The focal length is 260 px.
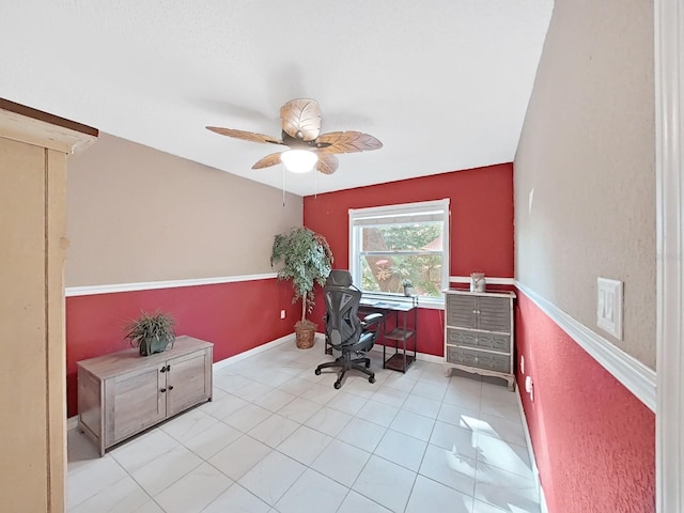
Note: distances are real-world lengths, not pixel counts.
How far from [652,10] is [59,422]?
1554 millimetres

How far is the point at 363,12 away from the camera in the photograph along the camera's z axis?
3.63 feet

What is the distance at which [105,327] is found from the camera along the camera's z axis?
7.22 ft

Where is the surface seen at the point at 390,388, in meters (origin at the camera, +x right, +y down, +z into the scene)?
(0.49, 1.33, 2.63)

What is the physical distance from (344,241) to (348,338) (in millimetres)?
1640

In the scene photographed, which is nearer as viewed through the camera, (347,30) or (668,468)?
(668,468)

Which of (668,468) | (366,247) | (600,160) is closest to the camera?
(668,468)

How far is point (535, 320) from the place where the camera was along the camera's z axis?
1.58 meters

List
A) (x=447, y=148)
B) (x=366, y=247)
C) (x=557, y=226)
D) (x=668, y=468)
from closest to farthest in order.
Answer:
(x=668, y=468) → (x=557, y=226) → (x=447, y=148) → (x=366, y=247)

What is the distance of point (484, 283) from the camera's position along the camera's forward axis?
111 inches

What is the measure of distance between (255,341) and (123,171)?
93.6 inches

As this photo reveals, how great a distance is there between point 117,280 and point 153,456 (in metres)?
1.44

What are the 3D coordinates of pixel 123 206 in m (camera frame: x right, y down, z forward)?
(-1.94, -0.44, 2.31)

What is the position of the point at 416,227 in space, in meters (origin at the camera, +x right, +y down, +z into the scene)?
(1.00, -0.39, 3.49)

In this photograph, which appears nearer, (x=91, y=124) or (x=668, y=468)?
(x=668, y=468)

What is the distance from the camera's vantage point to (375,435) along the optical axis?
1.94 metres

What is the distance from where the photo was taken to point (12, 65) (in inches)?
55.9

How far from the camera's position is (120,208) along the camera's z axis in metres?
2.29

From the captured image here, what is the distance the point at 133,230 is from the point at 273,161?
1459 millimetres

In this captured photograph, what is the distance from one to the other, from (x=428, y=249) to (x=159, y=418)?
3190mm

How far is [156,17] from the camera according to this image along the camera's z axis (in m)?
1.14

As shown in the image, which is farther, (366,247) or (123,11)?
(366,247)

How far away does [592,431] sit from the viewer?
2.38 feet
